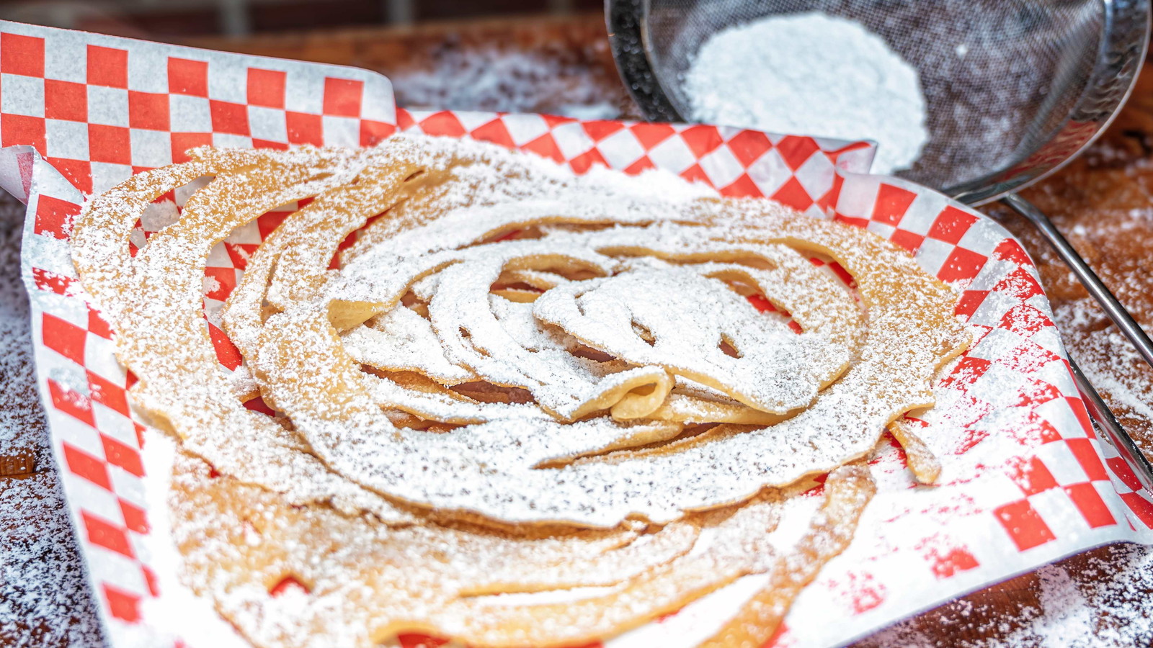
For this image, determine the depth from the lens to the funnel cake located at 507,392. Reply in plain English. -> Maybe 0.241 m.
